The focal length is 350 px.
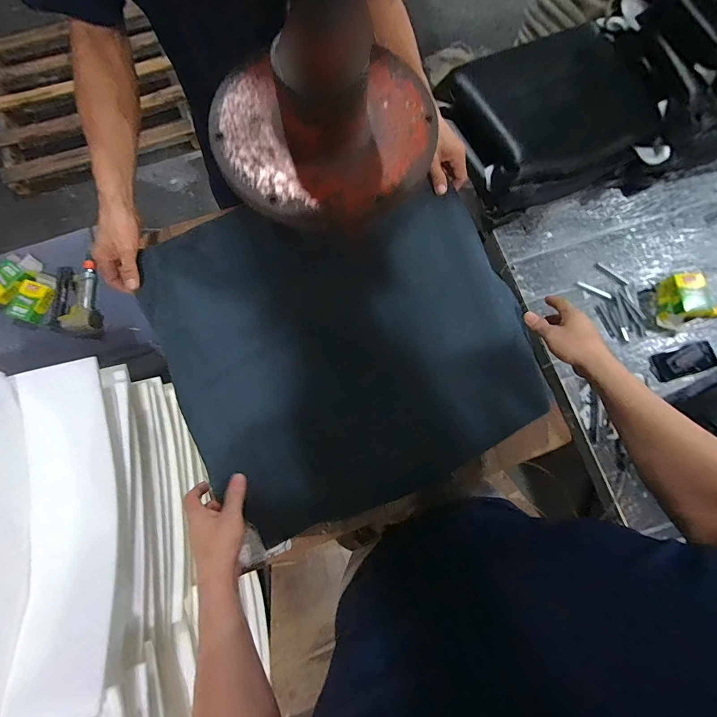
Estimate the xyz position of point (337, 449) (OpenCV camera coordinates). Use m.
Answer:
(-0.038, 0.164, 0.640)

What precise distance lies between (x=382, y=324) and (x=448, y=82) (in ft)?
2.817

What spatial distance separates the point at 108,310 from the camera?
101.3cm

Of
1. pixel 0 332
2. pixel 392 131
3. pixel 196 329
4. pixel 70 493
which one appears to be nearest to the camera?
pixel 392 131

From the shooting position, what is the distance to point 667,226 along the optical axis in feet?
3.498

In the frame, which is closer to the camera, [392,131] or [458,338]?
[392,131]

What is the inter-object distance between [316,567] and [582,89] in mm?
1750

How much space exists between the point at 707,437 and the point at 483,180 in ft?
2.878

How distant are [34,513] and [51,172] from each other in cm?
212.5

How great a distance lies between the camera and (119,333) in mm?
1019

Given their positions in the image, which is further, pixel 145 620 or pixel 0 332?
pixel 0 332

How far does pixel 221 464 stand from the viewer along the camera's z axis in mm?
572

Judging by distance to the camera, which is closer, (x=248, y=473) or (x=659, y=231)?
(x=248, y=473)

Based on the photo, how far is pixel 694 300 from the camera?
3.015 feet

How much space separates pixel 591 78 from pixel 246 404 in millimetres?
1313

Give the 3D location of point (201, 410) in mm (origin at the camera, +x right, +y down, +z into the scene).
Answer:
(-254, 84, 572)

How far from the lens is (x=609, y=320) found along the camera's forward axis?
98.7 centimetres

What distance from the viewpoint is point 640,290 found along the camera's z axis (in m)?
1.008

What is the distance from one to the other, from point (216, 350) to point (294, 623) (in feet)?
3.646

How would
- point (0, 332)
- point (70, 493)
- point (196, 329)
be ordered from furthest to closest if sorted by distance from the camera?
point (0, 332) → point (70, 493) → point (196, 329)

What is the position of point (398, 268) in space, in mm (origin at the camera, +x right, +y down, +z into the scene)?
(72, -164, 645)

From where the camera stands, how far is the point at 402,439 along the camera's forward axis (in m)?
0.637

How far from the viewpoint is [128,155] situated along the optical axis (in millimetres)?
564
